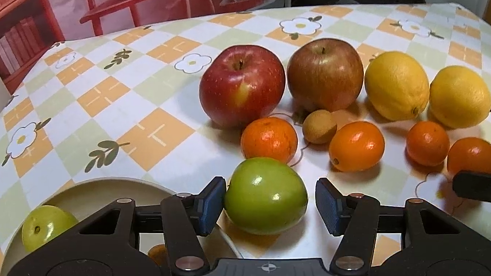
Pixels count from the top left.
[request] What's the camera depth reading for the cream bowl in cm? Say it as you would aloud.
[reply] Sixteen centimetres
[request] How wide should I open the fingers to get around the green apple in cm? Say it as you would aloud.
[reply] Four centimetres
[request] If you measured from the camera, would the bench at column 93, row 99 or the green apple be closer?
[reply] The green apple
